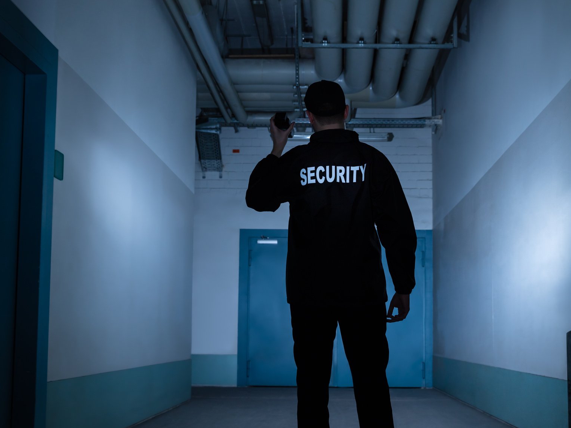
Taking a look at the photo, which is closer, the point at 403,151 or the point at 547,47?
the point at 547,47

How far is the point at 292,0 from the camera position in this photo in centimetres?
668

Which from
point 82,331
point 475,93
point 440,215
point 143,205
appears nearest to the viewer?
point 82,331

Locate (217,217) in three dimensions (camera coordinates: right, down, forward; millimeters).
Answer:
(-856, 44, 8424)

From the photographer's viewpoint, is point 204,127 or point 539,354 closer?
point 539,354

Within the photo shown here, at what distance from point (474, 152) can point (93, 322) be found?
3.64m

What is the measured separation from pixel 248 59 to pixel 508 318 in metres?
3.93

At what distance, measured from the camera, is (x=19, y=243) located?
3089 mm

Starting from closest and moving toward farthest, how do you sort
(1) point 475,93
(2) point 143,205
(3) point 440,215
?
1. (2) point 143,205
2. (1) point 475,93
3. (3) point 440,215

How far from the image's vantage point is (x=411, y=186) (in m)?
8.23

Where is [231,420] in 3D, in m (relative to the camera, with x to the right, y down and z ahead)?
(-0.40, 1.52, 4.83)

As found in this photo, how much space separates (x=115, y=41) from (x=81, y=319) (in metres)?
1.81

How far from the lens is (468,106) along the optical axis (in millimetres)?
6086

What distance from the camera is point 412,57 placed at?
6657 millimetres

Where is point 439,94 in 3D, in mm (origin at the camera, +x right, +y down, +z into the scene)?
(1797, -1388, 7743)

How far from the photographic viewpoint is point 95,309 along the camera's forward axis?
3818 mm

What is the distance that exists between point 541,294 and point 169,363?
3080 millimetres

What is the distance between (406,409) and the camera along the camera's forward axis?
5533 millimetres

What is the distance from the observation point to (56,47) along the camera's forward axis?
3.32 metres

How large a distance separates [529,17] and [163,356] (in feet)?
12.1

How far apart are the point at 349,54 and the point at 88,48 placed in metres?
3.14

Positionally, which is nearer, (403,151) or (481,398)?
(481,398)

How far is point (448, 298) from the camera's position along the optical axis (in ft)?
22.6
